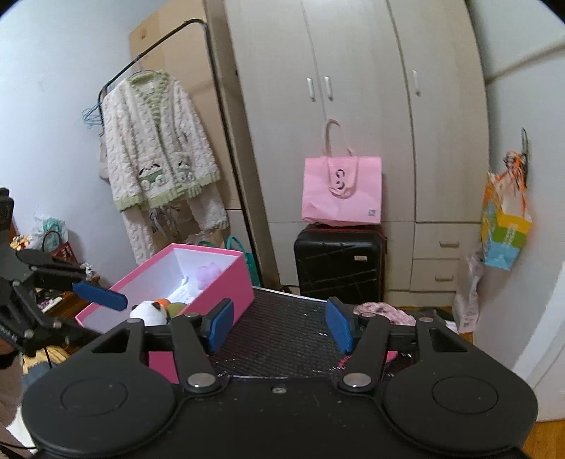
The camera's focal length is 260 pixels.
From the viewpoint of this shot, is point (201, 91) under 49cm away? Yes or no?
No
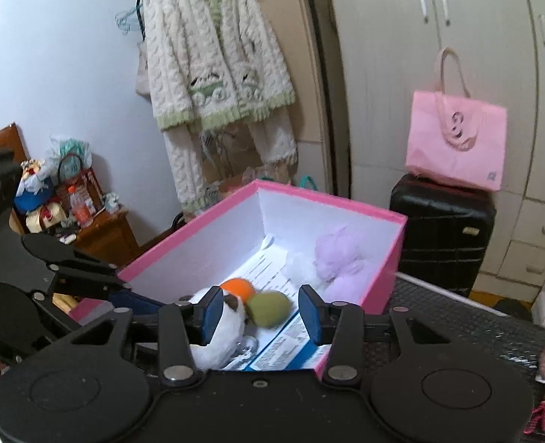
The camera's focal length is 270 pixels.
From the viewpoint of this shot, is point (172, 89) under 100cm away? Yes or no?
Yes
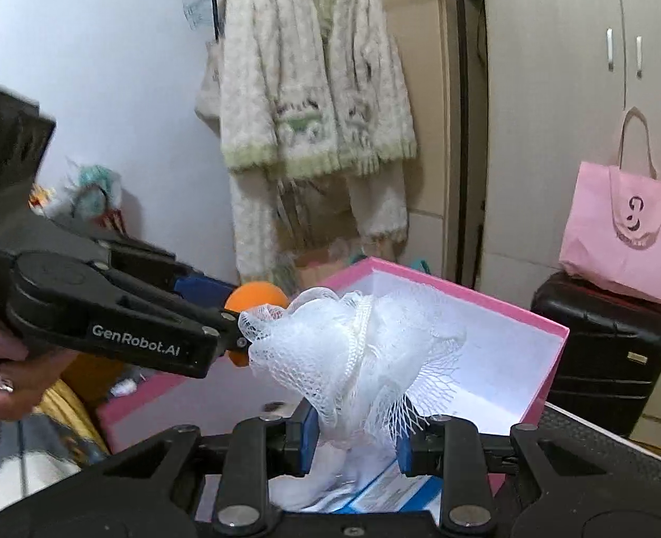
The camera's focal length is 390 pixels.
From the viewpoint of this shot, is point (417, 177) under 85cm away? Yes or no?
No
